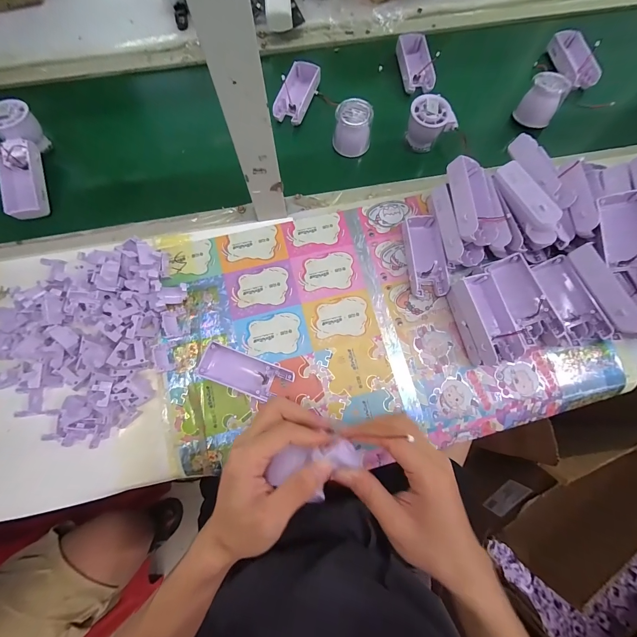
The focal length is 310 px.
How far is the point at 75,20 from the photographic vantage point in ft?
1.714

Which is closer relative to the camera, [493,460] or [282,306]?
[282,306]

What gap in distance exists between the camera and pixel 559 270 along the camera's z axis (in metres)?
0.385

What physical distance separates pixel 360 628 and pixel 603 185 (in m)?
0.563

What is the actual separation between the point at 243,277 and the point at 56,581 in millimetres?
542

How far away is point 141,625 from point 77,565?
384 millimetres

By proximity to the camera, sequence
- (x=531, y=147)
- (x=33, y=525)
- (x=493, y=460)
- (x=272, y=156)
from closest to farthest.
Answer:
(x=272, y=156) → (x=531, y=147) → (x=33, y=525) → (x=493, y=460)

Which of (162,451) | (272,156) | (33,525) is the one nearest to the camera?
(272,156)

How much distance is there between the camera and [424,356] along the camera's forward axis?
1.294ft

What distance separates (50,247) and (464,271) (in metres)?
0.574

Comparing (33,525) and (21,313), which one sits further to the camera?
(33,525)

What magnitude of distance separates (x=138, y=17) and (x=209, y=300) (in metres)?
0.544

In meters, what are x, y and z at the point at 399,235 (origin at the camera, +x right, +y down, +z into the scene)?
(0.115, -0.118, 0.432)

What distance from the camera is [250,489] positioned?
0.731 feet

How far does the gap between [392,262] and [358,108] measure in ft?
0.777

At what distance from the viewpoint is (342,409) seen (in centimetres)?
37.5

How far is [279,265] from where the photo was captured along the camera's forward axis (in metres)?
0.414

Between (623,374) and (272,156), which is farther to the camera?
(623,374)

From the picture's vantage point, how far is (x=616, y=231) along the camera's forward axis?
362 mm

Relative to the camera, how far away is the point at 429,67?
50.4cm

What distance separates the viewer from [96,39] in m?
0.525

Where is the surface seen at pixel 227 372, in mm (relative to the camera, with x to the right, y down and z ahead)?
(-112, 67, 376)

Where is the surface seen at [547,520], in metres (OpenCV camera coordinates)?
(0.454, 0.402, 0.605)
